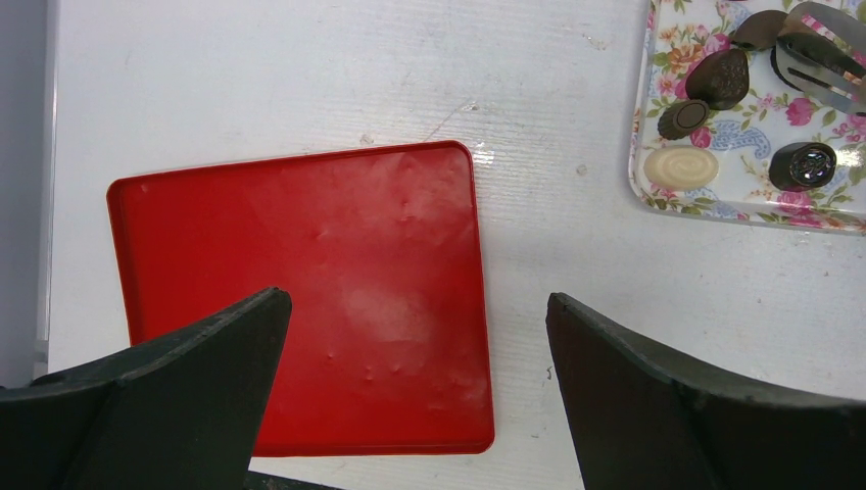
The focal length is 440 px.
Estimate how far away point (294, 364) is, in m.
0.306
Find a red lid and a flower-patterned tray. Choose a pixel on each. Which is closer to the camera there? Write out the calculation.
Red lid: at (341, 227), depth ≈ 29.4 cm
Flower-patterned tray: at (777, 117), depth ≈ 25.3 cm
Compare the depths: 25.3 < 29.4
Closer to the camera: flower-patterned tray
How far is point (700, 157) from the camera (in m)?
0.248
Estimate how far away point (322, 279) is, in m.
0.298
